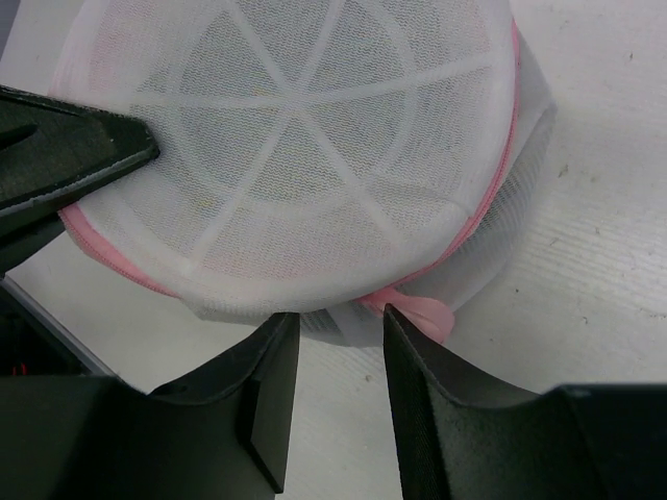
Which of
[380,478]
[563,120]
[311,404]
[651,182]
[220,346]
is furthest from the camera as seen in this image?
[220,346]

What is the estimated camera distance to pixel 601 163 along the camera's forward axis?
0.679ft

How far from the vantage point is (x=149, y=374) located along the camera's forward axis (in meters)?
0.33

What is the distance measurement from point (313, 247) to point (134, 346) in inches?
11.08

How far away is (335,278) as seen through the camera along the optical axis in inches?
5.14

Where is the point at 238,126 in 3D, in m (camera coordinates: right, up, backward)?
(-0.034, 0.042, -0.133)

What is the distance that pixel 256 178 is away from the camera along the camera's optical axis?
0.13 meters

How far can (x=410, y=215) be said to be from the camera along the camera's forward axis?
0.13 metres

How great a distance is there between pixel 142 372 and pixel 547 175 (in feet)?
1.08

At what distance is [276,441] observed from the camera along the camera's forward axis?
0.10m

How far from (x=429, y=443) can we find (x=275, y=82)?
0.11 m

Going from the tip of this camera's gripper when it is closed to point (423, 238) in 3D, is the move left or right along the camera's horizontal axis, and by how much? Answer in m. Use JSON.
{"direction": "right", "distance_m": 0.027}

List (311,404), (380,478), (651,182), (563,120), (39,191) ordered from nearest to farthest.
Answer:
(39,191)
(651,182)
(563,120)
(380,478)
(311,404)

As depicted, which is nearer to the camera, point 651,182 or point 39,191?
point 39,191

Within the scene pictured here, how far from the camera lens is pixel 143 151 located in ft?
0.43

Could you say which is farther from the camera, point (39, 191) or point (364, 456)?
point (364, 456)

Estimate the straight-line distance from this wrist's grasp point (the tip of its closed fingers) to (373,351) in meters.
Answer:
0.11

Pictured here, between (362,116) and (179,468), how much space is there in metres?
0.11

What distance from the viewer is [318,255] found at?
0.13 metres

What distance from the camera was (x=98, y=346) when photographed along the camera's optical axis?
1.200 feet

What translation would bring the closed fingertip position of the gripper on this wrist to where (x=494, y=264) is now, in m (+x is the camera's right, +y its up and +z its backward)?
(0.082, 0.014, -0.066)

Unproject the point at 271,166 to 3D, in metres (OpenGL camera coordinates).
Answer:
(-0.023, 0.029, -0.132)

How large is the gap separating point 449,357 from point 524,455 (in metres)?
0.05

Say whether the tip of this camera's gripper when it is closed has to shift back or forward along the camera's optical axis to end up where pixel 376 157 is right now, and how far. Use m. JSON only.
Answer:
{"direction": "back", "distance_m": 0.021}

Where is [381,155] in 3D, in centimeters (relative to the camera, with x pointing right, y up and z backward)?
(1.3, 3.2, -12.8)

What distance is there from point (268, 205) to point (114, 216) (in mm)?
51

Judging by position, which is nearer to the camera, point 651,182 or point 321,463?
point 651,182
